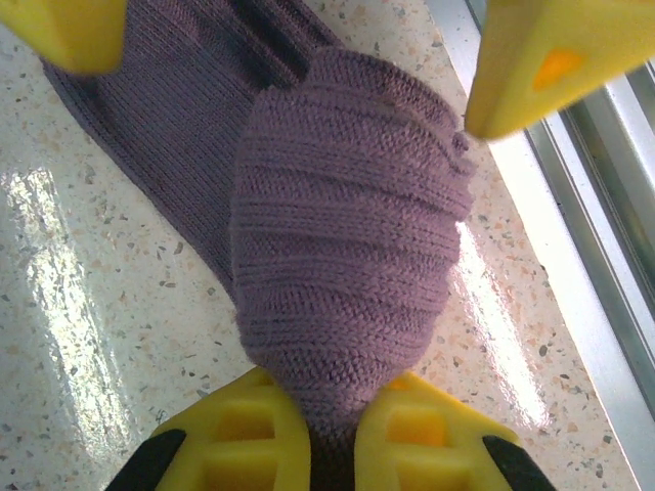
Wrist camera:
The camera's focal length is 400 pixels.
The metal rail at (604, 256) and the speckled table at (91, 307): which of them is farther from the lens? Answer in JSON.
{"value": "metal rail"}
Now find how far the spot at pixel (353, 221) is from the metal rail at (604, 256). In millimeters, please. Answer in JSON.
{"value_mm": 124}
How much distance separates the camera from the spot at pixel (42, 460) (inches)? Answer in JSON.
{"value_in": 4.6}
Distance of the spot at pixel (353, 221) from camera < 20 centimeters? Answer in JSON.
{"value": true}
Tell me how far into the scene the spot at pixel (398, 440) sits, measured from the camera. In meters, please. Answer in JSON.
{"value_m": 0.069}
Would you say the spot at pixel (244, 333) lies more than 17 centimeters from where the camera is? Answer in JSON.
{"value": false}
